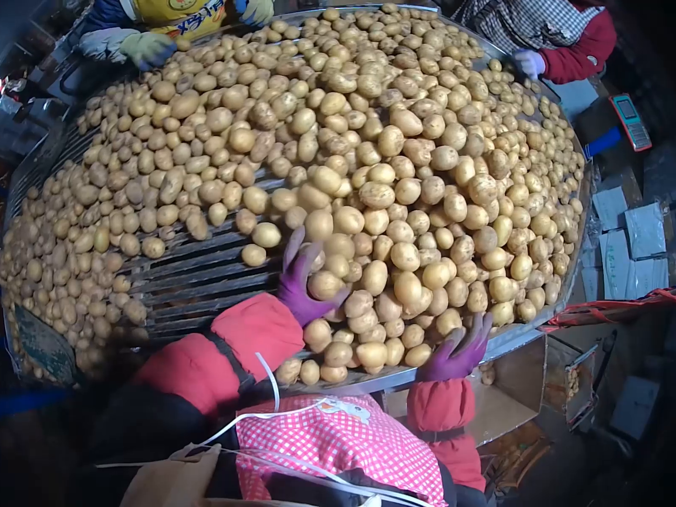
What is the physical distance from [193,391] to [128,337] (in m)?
0.323

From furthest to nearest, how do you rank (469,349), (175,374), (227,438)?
(469,349) → (175,374) → (227,438)

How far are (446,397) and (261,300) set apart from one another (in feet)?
1.089

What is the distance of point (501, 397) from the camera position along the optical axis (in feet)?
1.798

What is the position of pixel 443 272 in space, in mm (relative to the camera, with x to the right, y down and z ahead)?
(164, 28, 381)

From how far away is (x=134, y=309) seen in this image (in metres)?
0.402

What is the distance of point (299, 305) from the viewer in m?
0.387

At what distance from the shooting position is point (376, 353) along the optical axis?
1.260 ft

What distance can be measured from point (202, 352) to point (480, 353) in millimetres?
436

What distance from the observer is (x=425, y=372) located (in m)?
0.386

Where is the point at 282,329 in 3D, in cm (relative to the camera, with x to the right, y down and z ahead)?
(-8.1, 11.3, 37.0)

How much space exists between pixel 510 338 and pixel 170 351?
60.1 cm

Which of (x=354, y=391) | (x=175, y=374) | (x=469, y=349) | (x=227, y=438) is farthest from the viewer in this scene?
(x=354, y=391)

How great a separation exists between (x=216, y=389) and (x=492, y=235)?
0.473 metres

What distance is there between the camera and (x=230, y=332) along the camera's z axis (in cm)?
33.4

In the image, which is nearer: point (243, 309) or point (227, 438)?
point (227, 438)

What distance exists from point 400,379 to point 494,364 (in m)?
0.486

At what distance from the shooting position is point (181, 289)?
0.475 m

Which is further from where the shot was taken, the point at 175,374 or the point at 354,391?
the point at 354,391

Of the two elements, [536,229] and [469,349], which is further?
[536,229]

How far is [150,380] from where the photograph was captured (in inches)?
9.12

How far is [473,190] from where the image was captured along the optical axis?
363 mm

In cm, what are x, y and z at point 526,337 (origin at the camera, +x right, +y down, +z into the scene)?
(41.2, 17.4, 42.9)
